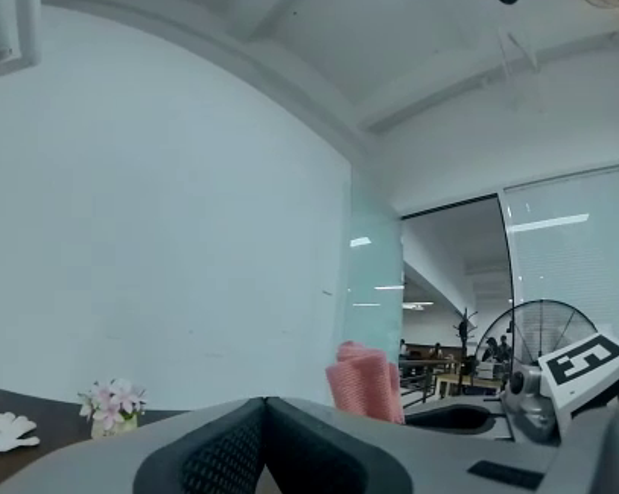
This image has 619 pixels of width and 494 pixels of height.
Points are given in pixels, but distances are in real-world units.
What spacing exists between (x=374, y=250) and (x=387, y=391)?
195.9 cm

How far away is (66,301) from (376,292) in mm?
1993

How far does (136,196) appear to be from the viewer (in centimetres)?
78.2

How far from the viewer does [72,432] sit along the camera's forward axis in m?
0.275

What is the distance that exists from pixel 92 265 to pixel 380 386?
37.20 inches

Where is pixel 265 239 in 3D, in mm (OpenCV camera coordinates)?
(-232, -44, 1217)

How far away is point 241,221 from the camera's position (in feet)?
3.712

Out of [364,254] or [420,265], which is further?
[420,265]

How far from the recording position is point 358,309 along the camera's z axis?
5.488 ft

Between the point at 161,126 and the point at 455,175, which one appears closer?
the point at 161,126

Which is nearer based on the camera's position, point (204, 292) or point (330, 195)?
point (204, 292)

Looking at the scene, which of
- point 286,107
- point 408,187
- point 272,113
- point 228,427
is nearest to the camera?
point 228,427

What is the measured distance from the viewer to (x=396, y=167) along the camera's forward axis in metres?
2.701

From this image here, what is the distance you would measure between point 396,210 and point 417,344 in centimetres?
337.0

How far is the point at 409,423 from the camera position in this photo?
153mm

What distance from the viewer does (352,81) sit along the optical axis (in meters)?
2.528

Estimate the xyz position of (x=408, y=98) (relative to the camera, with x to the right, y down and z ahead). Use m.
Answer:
(1.156, -1.703, 2.455)

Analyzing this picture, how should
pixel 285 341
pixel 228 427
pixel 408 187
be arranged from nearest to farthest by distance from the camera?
pixel 228 427 → pixel 285 341 → pixel 408 187

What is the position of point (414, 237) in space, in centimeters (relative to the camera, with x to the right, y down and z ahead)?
(147.3, -15.3, 323.4)

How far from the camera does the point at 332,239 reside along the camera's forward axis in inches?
64.83

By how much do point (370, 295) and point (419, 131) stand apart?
211.1 cm

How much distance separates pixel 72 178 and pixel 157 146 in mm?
401

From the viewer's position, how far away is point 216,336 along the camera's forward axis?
2.905 feet
